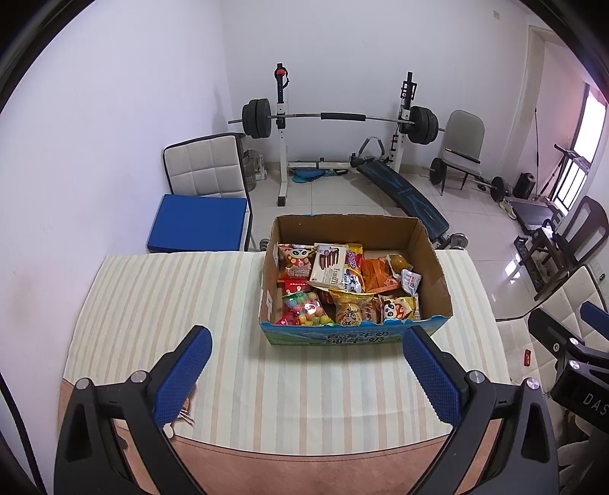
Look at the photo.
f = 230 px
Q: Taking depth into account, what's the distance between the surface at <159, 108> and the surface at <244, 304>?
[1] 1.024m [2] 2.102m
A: [1]
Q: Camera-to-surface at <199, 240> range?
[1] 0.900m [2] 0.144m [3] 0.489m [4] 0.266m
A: [1]
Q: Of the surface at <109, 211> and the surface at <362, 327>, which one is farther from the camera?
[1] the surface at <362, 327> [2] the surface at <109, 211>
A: [2]
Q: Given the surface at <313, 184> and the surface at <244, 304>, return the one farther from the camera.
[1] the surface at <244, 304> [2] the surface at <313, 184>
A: [2]
